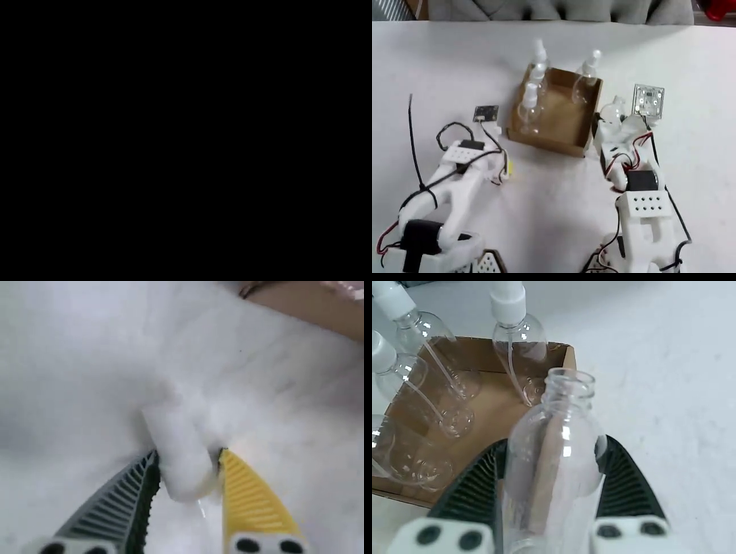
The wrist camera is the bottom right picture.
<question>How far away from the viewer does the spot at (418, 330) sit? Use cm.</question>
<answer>Approximately 21.3 cm.</answer>
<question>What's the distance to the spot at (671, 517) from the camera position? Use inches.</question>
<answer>Approximately 8.5 in.</answer>
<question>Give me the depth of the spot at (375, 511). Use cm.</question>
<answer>Approximately 26.4 cm.</answer>
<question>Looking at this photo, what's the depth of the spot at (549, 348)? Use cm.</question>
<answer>Approximately 25.0 cm.</answer>
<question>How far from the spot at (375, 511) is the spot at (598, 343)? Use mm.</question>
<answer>Approximately 321 mm.</answer>
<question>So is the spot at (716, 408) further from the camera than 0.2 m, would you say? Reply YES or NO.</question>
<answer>YES.</answer>
